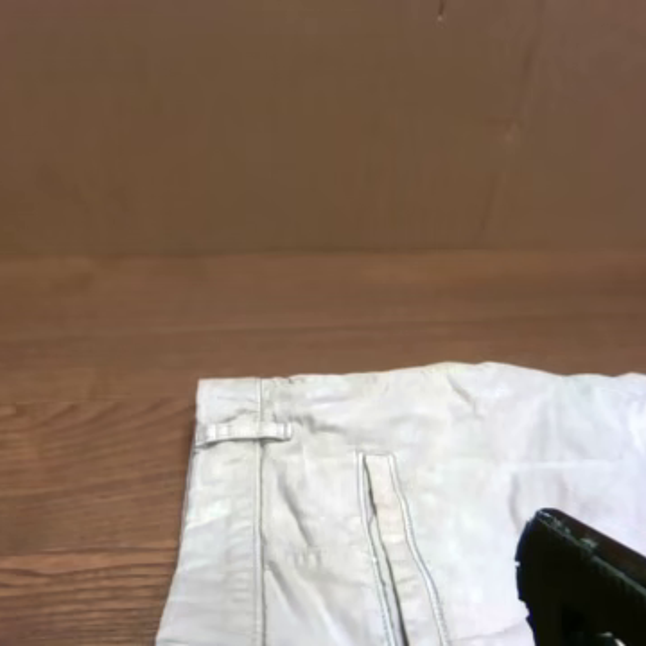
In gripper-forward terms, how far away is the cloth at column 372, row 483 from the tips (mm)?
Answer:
189 mm.
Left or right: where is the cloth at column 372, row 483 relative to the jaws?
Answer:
Right.
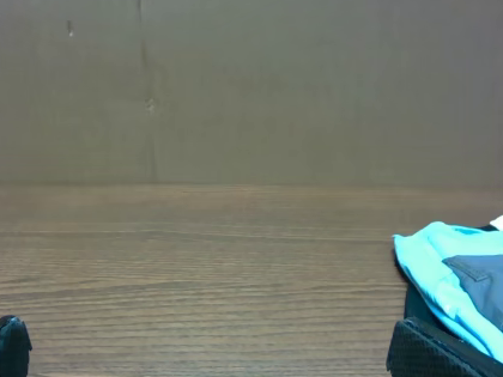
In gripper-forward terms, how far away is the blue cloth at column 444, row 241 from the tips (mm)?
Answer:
311 mm.
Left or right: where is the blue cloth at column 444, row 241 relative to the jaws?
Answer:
Right.
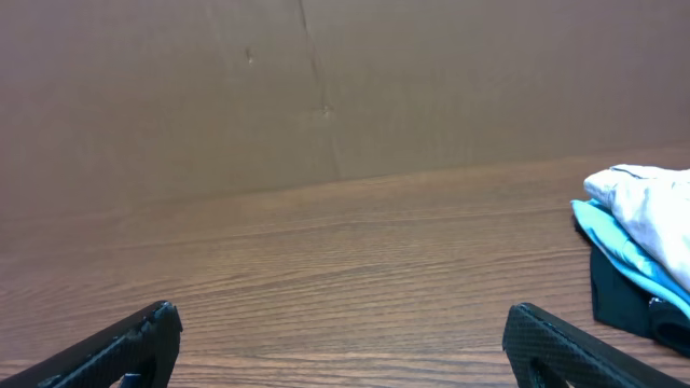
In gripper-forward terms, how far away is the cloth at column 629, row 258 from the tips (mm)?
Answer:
188 mm.
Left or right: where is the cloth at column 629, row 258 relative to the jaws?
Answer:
Right.
